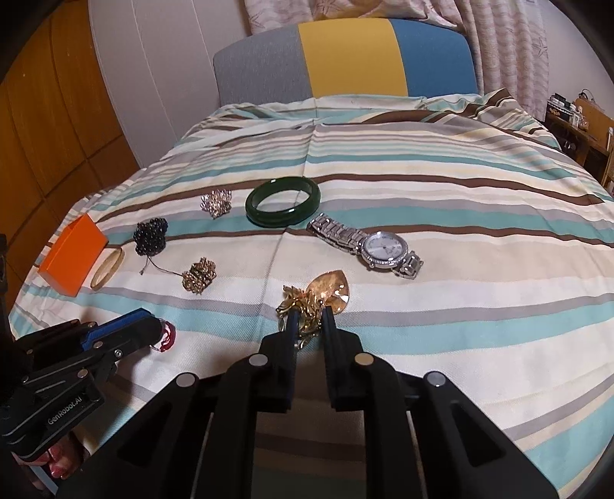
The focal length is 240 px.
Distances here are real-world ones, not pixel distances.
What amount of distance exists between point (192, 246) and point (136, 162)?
1701 mm

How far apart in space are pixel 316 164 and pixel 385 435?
0.889 ft

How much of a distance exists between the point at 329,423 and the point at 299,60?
1002 millimetres

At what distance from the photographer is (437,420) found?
0.048 meters

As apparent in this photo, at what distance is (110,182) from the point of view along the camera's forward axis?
1060mm

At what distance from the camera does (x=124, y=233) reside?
25.6cm

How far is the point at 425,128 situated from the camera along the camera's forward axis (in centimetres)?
30.3

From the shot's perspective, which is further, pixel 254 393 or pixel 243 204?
pixel 243 204

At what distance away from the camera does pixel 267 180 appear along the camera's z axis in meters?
0.260

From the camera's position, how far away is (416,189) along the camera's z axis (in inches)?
8.07

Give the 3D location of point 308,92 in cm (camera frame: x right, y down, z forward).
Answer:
(0.7, -62.3, 73.5)

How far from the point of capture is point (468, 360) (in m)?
0.093

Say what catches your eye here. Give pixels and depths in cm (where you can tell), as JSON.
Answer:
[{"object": "striped bed", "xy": [461, 307], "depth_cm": 11.6}, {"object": "gold necklace", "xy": [307, 307]}, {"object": "watch", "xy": [384, 248], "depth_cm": 15.0}]

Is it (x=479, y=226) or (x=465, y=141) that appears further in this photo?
(x=465, y=141)

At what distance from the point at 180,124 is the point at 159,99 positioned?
0.239 meters

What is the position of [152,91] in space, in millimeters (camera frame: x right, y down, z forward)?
(-934, -1007, 930)

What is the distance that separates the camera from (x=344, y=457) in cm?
7.5

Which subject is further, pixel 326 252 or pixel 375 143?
pixel 375 143
